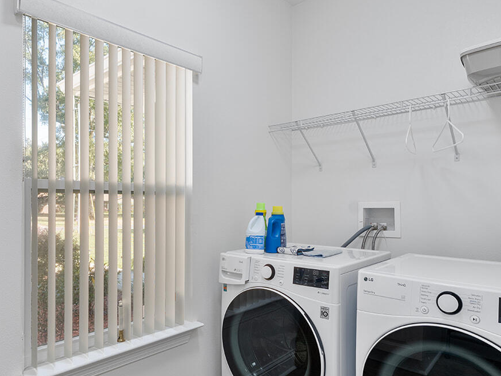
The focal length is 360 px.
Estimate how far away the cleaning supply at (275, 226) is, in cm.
212.0
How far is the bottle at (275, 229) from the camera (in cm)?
212.0
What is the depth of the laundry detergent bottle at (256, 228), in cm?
208.0
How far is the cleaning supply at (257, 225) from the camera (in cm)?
208.0
